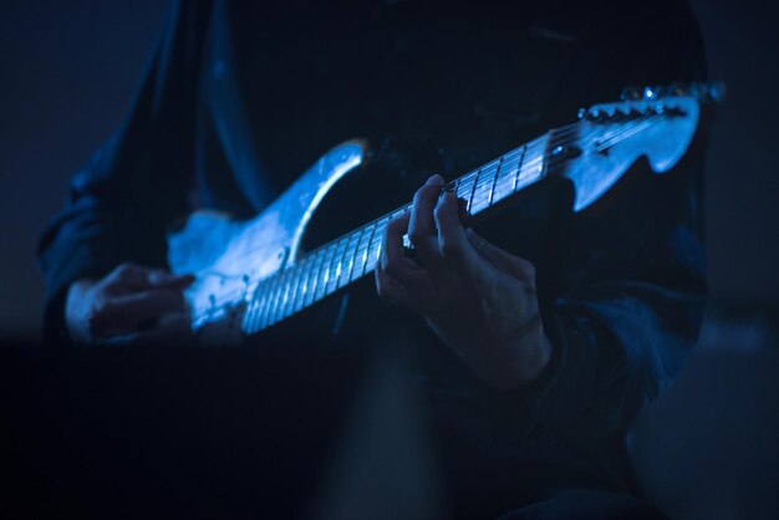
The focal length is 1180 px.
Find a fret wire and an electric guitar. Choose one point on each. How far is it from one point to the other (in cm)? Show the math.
Fret wire: at (315, 278), depth ≈ 121.0 cm
Electric guitar: at (299, 281), depth ≈ 122.9 cm
Offset in the image plane ≈ 1.8 cm
Depth offset = 122.9 − 121.0 = 1.9 cm
Straight-line distance = √(offset in the image plane² + depth offset²) = √(1.8² + 1.9²) = 2.6 cm
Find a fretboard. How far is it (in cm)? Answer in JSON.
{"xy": [370, 238], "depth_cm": 116.8}
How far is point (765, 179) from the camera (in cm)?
142.6
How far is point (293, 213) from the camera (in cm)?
126.8
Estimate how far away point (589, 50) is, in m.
1.219
